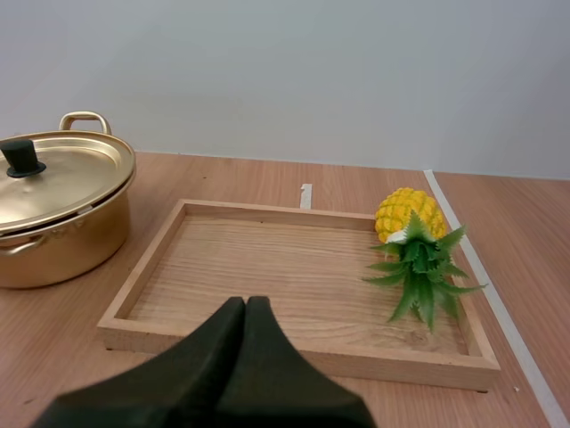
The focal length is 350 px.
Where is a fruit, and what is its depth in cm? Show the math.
Pixel: (393, 214)
Edges: (376, 216), (440, 211)
Span in pixels = sqrt((440 - 376)^2 + (216 - 211)^2) = 64 px
Physical span ≈ 5.2 cm
Distance = focal length * physical span / span in pixels = 350 * 5.2 / 64 = 28.4 cm
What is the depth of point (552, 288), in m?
0.297
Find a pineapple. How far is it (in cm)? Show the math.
Pixel: (411, 225)
Edges: (376, 228), (456, 300)
Span in pixels = sqrt((456 - 376)^2 + (300 - 228)^2) = 108 px
Physical span ≈ 8.4 cm
Distance = focal length * physical span / span in pixels = 350 * 8.4 / 108 = 27.2 cm
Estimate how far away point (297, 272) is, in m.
0.296
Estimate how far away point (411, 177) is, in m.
0.455
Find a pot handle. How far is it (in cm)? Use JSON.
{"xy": [69, 118], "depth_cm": 36.2}
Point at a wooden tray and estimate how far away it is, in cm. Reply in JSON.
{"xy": [215, 251], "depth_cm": 31.4}
